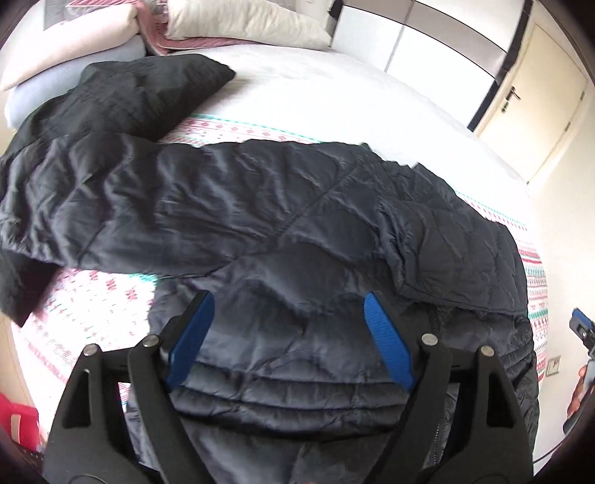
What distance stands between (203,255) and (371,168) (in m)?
0.295

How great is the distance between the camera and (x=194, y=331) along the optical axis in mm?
82

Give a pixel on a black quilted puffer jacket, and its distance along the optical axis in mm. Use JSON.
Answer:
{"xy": [283, 231], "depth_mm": 230}

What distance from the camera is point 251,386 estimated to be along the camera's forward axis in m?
0.142

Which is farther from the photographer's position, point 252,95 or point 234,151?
point 252,95

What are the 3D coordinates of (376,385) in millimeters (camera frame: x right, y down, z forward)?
(74, 128, 160)

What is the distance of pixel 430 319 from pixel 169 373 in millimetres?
243

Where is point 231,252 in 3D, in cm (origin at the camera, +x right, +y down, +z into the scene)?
(-5.3, 1.2, 19.8)

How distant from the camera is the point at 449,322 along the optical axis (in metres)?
0.204

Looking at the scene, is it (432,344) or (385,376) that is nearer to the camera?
(432,344)

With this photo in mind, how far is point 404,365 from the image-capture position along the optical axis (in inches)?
2.58

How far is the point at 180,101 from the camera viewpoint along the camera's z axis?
0.327 metres

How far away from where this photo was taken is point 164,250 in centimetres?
17.6

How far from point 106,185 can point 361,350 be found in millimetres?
299

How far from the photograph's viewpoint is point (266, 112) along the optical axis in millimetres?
433

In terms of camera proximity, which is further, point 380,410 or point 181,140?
point 181,140

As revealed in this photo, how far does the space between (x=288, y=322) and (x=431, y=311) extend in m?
0.162

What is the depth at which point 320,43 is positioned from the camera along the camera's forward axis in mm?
940
